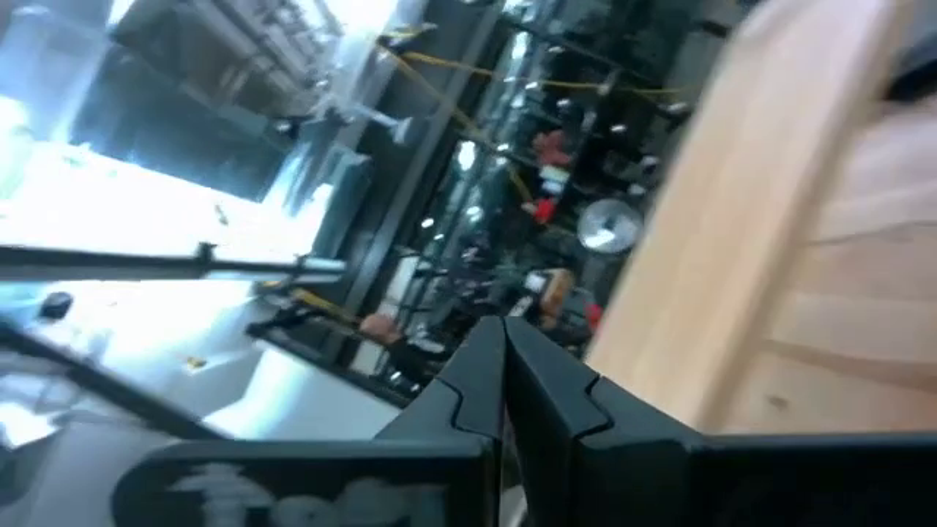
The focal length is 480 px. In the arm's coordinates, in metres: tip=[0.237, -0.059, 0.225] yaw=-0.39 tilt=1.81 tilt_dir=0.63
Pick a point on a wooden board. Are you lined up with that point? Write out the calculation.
Wooden board: at (808, 53)
Where the gripper would land, going straight down: (892, 524)
Offset right in the image ≈ 0.239 m, ignoring height (the point only appears left of the landing spot because of the viewpoint)
Offset up in the image ≈ 0.126 m
Image right, in the arm's axes = (cos(yaw), sin(yaw)) = (cos(-0.39), sin(-0.39)) = (0.925, -0.380)
Image up, in the arm's axes = (-sin(yaw), cos(yaw)) = (0.380, 0.925)
Move = offset right × image right + offset up × image up = 0.239 × (0.925, -0.380) + 0.126 × (0.380, 0.925) = (0.269, 0.026) m
Goal = tip + move = (0.237, -0.059) + (0.269, 0.026) = (0.506, -0.033) m
Distance to move = √(0.269² + 0.026²) = 0.270 m
Lined up (within 0.02 m)? 0.270 ≥ 0.02, so no
